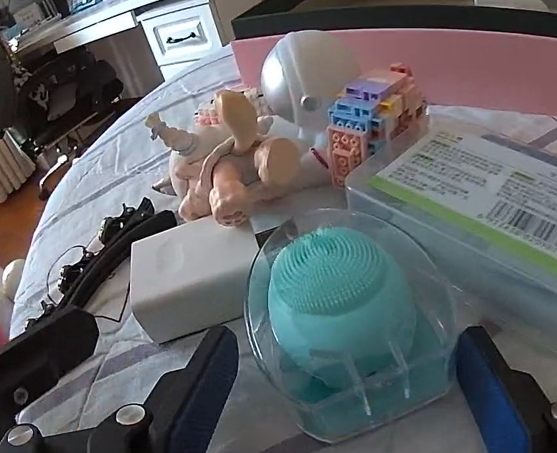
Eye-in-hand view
How far does the camera sit from the spot at pixel x=203, y=300? -> approx. 5.2 in
Give me the range from the camera to the spot at pixel x=524, y=100. -> approx. 7.1 in
Give me the depth of the spot at pixel x=204, y=144. -> approx. 6.6 in
